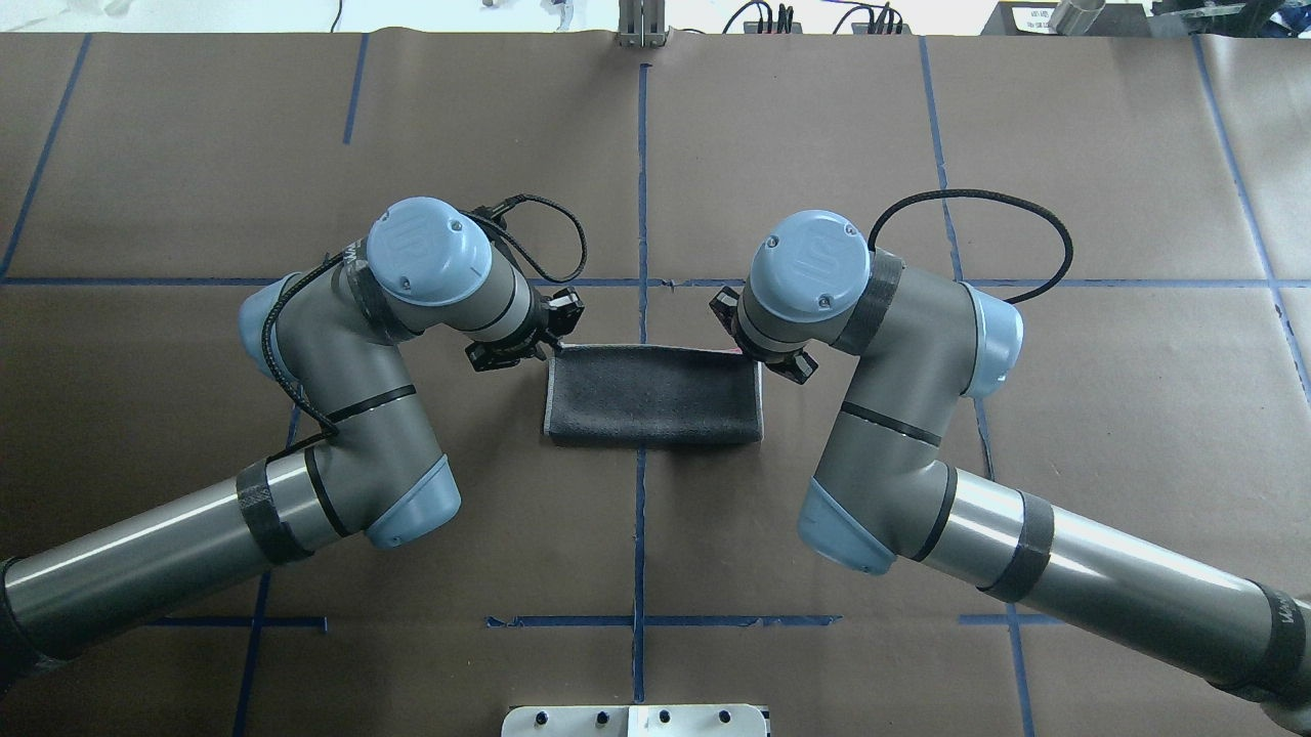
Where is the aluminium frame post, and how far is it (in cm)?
(641, 23), 99.2 cm
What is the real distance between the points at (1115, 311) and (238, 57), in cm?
123.4
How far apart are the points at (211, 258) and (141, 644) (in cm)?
45.4
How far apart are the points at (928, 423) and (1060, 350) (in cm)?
47.4
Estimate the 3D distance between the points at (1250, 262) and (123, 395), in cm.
138.8
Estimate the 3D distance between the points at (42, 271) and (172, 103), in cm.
27.8
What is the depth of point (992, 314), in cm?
49.8
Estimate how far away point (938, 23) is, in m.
1.19
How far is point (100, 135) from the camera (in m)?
0.97
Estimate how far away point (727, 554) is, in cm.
78.3
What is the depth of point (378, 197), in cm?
93.7
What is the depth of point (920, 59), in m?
1.02
